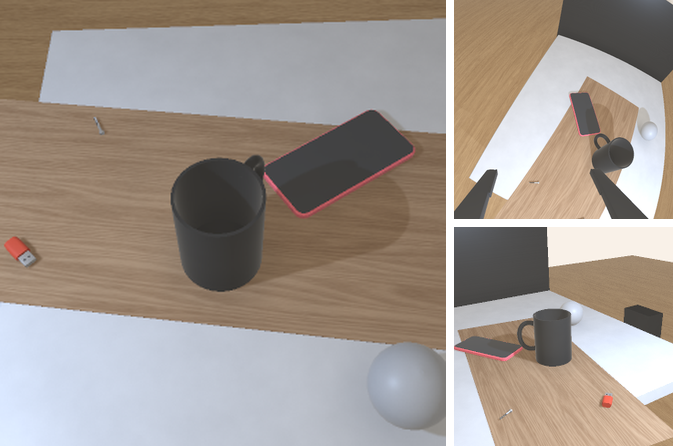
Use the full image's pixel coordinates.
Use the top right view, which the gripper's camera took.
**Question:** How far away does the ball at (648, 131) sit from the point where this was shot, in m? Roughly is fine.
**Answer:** It's 0.45 m away.

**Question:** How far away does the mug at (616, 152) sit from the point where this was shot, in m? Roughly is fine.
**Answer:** It's 0.42 m away.

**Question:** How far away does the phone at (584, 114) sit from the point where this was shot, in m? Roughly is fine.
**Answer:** It's 0.48 m away.

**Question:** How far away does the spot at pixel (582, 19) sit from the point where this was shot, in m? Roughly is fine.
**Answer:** It's 0.61 m away.

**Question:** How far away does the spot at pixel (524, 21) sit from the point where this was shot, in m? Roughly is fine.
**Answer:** It's 2.05 m away.

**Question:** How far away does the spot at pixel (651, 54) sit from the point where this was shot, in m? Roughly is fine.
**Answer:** It's 0.62 m away.

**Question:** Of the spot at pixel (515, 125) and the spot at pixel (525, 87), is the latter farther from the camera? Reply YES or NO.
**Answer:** YES

